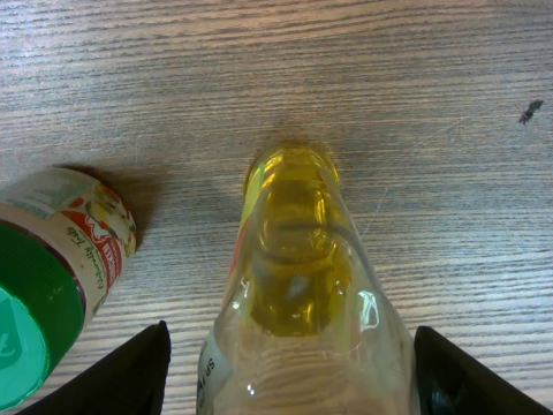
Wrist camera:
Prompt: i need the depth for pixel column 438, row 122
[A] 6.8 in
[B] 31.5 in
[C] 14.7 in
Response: A

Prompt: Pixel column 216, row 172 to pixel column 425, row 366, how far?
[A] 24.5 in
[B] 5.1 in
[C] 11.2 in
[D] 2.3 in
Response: B

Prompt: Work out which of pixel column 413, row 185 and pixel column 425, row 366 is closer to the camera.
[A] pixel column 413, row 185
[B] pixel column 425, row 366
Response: B

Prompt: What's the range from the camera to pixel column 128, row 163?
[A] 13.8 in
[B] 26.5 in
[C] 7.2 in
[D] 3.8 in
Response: C

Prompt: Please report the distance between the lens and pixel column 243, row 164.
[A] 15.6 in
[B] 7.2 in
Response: B

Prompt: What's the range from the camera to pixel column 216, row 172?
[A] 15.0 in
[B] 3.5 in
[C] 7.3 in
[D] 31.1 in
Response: C

